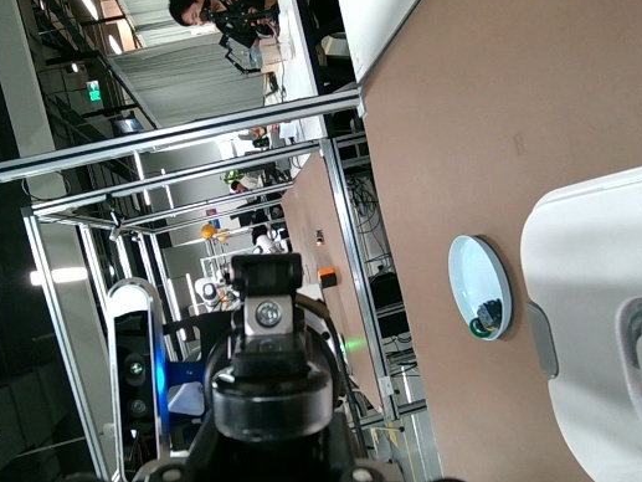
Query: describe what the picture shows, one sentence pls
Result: A sideways view past a black robot wrist shows a brown tabletop with a shallow light-coloured dish and a white rounded object, with metal framing, other workstations and people in the background.
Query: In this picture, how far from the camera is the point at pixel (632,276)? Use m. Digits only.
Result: 0.289
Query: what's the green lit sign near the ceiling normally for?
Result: It shows people the way to an exit.
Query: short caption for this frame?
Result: Sideways wrist-cam view of a robotics lab
